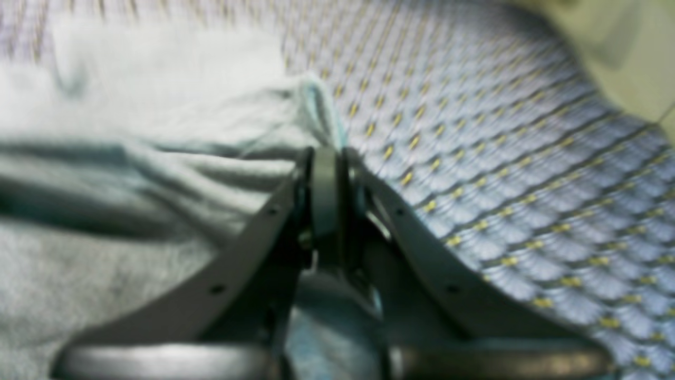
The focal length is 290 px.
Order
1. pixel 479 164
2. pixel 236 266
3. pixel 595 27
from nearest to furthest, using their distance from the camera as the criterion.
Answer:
pixel 236 266
pixel 479 164
pixel 595 27

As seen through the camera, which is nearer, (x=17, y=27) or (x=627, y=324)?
(x=627, y=324)

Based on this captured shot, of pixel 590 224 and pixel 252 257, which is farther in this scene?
pixel 590 224

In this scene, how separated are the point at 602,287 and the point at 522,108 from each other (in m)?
0.182

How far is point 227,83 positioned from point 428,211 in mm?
178

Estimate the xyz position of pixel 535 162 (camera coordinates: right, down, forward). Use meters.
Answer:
(0.167, -0.024, 0.244)

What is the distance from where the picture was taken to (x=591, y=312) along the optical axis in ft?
0.558

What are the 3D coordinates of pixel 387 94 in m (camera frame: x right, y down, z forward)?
(0.045, -0.087, 0.263)

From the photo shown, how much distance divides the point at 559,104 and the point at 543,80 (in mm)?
46

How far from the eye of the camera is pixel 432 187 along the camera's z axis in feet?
0.684

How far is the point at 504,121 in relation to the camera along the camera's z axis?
0.272 meters

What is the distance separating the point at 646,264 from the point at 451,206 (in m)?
0.135

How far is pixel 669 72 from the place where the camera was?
32.7 centimetres

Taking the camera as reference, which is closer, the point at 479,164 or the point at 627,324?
the point at 627,324

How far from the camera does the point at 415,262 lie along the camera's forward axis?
0.211ft

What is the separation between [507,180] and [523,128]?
0.254ft

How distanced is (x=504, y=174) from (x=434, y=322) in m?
0.212

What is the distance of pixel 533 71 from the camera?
0.339m

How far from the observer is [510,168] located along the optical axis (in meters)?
0.235

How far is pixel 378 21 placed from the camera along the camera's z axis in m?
0.350

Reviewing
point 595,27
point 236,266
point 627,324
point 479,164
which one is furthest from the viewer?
point 595,27

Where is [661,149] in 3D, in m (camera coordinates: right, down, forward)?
(0.304, -0.039, 0.266)

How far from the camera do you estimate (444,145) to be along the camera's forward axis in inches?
9.29
